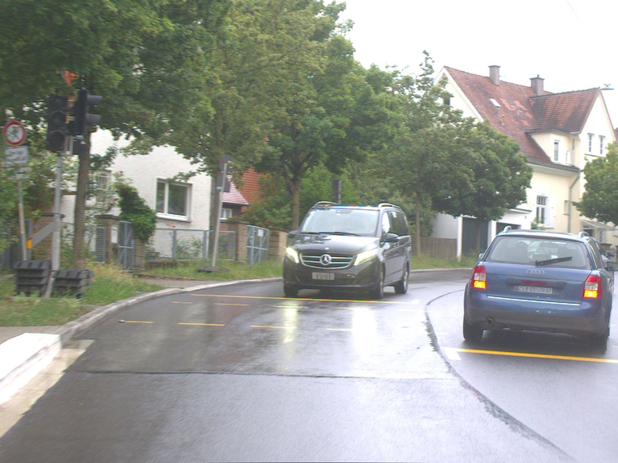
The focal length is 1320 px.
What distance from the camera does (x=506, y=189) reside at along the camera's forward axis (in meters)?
52.8

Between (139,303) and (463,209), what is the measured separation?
114 feet

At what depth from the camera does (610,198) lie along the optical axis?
216 ft

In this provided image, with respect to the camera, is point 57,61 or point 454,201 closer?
point 57,61

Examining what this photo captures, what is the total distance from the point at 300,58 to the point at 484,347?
17955mm

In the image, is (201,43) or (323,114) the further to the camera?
(323,114)

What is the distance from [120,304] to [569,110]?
59.4 metres

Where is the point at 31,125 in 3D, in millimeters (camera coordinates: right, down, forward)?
(-4628, -1764, 22030)

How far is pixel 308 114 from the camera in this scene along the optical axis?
33.8 meters

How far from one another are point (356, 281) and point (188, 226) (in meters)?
19.4

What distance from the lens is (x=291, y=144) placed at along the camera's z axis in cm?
3621

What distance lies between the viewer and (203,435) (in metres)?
8.83

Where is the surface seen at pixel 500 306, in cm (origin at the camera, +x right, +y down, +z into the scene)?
(216, 84, 1496)

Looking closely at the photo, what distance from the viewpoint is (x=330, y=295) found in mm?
24638

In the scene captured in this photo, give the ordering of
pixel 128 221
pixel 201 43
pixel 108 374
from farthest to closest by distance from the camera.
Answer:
pixel 128 221, pixel 201 43, pixel 108 374

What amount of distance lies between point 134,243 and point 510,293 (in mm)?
22810

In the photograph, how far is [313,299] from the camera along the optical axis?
23234 millimetres

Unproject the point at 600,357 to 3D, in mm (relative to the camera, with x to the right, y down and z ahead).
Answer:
(3332, 1433, 15171)

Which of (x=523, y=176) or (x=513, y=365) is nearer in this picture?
(x=513, y=365)

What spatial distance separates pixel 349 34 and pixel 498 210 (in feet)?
60.0

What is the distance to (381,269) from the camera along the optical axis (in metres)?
25.0

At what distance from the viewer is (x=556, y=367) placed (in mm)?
14509

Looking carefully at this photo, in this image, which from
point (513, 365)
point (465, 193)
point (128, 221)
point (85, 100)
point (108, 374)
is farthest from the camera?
point (465, 193)
